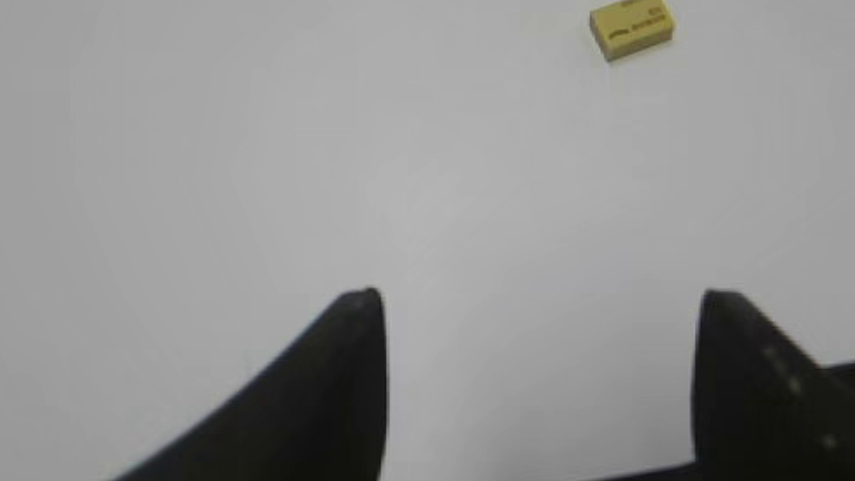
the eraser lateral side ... right
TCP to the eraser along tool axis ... 0.261 meters
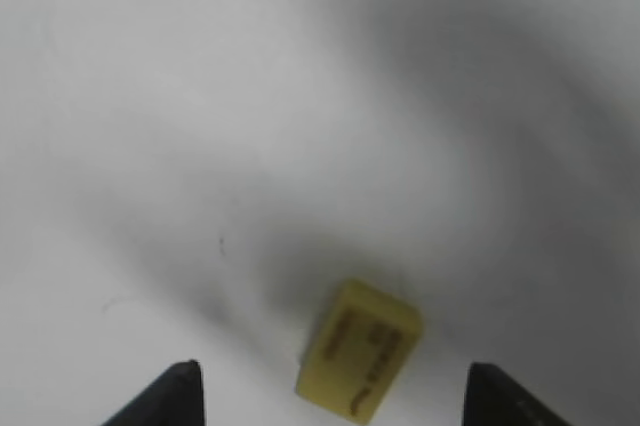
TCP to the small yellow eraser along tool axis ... 0.025 meters
